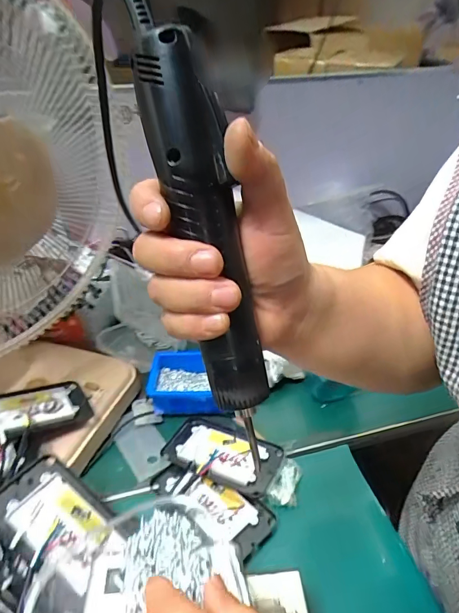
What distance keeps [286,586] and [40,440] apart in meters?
0.35

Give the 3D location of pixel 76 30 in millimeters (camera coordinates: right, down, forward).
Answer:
(-171, -308, 455)

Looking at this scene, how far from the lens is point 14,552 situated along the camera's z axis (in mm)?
391

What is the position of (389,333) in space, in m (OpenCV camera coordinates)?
(0.114, 0.020, 0.290)

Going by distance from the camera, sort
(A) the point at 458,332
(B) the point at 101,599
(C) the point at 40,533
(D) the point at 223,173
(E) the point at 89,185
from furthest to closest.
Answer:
1. (E) the point at 89,185
2. (C) the point at 40,533
3. (B) the point at 101,599
4. (A) the point at 458,332
5. (D) the point at 223,173

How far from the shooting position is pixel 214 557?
12.94 inches

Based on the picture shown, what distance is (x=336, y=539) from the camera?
0.49m

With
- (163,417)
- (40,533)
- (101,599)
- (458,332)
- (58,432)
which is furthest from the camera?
(163,417)

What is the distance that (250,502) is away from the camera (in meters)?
0.51

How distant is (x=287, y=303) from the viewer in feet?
0.78

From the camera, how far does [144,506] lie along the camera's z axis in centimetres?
35.5

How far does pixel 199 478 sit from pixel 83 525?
0.15 metres

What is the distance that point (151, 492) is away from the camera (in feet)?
1.75

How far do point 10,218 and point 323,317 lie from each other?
322 millimetres

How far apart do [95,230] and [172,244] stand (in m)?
0.67

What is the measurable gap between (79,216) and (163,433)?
43.7 cm

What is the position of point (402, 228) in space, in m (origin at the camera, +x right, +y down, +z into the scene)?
(0.151, -0.068, 0.355)

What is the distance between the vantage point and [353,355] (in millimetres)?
282

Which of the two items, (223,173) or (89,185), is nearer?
(223,173)

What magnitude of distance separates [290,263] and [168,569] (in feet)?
0.85

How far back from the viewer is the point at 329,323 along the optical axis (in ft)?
0.85

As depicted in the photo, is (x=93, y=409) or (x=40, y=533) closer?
(x=40, y=533)

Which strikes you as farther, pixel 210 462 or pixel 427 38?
pixel 427 38
